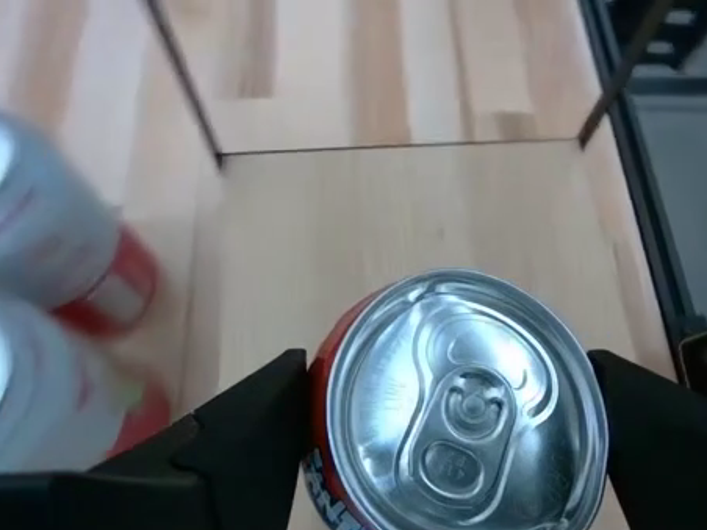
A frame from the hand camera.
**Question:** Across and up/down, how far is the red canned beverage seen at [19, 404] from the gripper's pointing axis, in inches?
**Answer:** 5.1 in to the left, 1.2 in down.

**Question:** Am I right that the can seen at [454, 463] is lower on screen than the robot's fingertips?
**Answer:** Yes.

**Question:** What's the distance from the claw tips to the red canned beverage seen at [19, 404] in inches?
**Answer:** Approximately 5.4 in.

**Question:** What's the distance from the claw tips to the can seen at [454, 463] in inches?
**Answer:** Approximately 0.8 in.

